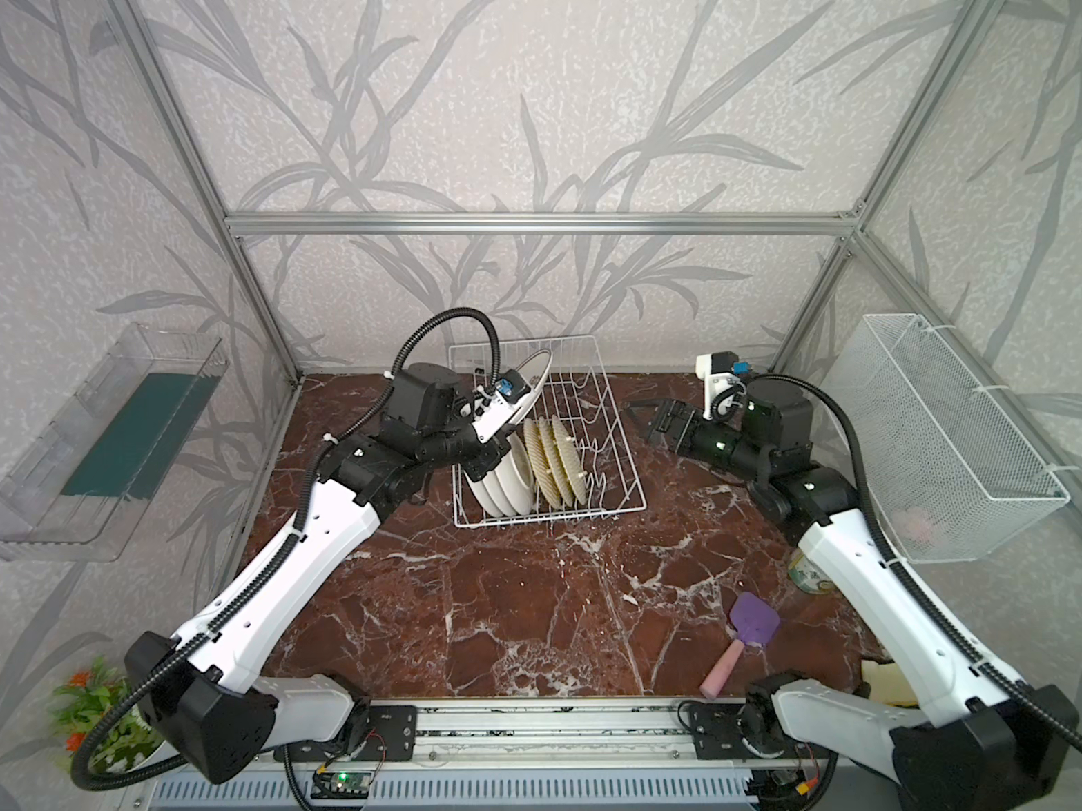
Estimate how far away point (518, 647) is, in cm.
83.6
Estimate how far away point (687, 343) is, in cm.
123.1
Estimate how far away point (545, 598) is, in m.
0.890
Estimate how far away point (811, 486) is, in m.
0.533
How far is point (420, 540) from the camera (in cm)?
95.8
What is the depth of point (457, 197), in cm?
94.9
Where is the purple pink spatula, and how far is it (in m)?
(752, 620), 0.838 m
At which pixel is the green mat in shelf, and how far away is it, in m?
(165, 413), 0.668 m
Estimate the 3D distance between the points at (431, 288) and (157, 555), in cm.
70.0
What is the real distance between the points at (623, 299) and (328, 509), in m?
0.854
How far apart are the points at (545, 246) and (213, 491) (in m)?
0.801
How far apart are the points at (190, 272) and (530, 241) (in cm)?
62.6
